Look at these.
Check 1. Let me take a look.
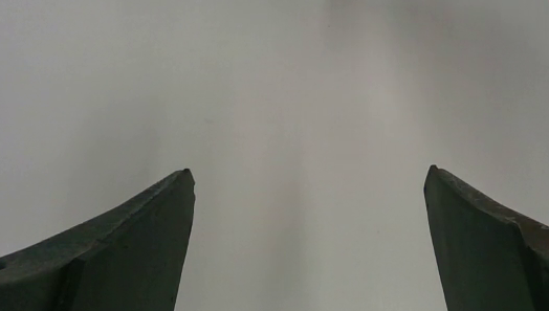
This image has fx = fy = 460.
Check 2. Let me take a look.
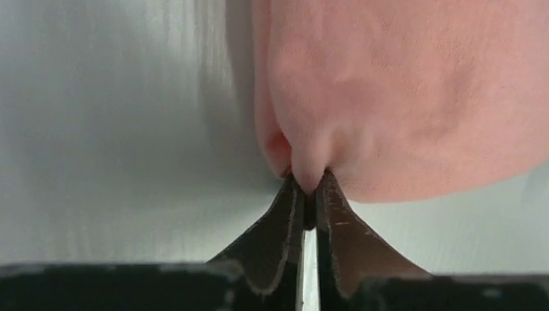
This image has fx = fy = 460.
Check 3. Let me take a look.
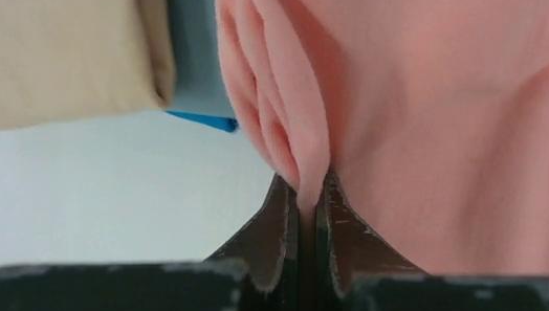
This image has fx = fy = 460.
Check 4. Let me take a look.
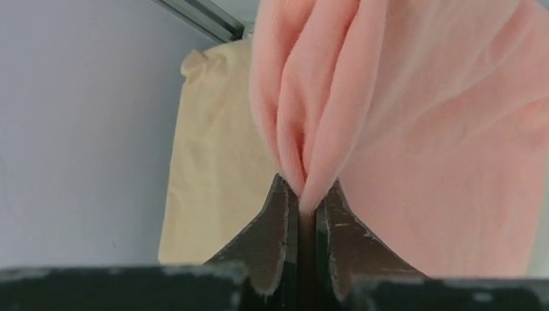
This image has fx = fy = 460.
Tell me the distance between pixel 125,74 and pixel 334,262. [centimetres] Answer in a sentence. The vector from pixel 125,74 to pixel 334,262 has a length of 47.3 cm.
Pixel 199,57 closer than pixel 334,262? no
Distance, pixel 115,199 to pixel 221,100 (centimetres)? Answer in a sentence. A string stretched from pixel 115,199 to pixel 221,100 would measure 17.4 cm.
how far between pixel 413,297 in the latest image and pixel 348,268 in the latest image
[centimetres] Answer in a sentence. A string stretched from pixel 413,297 in the latest image to pixel 348,268 in the latest image would measure 4.2 cm.
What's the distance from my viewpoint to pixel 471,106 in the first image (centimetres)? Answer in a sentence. Looking through the camera, pixel 471,106 in the first image is about 44.7 cm away.
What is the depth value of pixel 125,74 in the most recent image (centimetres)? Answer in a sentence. Relative to the camera, pixel 125,74 in the most recent image sits at a depth of 50.5 cm.
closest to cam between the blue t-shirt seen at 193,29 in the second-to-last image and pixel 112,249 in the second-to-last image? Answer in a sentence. Between the blue t-shirt seen at 193,29 in the second-to-last image and pixel 112,249 in the second-to-last image, the one closer to the camera is the blue t-shirt seen at 193,29 in the second-to-last image.
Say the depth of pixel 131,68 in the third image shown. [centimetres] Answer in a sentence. The depth at pixel 131,68 in the third image shown is 19.0 cm.
